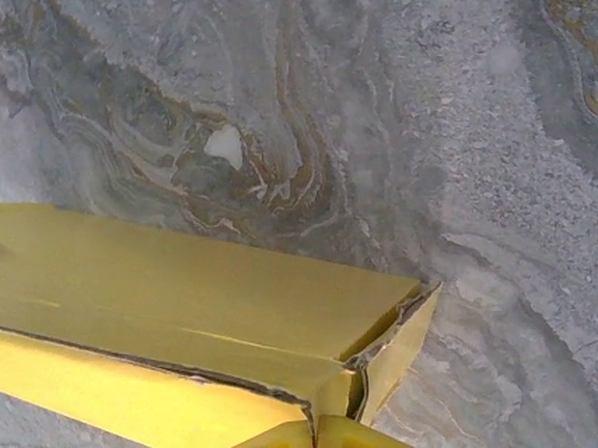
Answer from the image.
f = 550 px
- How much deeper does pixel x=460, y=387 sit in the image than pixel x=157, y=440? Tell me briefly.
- The front-to-back separation from pixel x=157, y=440 back to pixel x=460, y=387 is 4.9 inches.
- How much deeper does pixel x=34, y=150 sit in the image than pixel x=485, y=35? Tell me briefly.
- The front-to-back separation from pixel x=485, y=35 back to pixel x=34, y=150 is 3.2 inches.
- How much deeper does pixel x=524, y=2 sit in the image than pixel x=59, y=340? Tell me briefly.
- The front-to-back separation from pixel x=59, y=340 back to pixel x=524, y=2 is 4.4 inches.
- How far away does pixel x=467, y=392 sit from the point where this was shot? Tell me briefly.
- The camera sees pixel x=467, y=392 at a depth of 8.9 inches.
